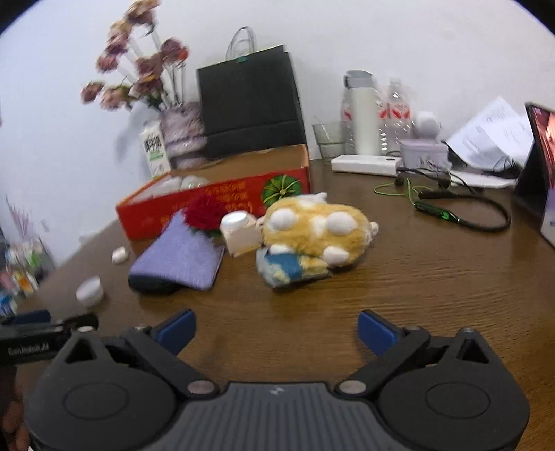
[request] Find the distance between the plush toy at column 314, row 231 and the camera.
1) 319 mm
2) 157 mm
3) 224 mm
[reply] 3
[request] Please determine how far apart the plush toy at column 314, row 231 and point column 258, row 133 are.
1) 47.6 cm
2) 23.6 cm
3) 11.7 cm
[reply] 1
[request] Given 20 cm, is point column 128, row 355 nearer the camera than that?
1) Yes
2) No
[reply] 1
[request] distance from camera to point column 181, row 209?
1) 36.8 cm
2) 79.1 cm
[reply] 1
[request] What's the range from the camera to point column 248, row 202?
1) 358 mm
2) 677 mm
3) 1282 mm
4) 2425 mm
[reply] 1
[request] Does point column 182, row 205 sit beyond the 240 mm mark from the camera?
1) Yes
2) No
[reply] 1
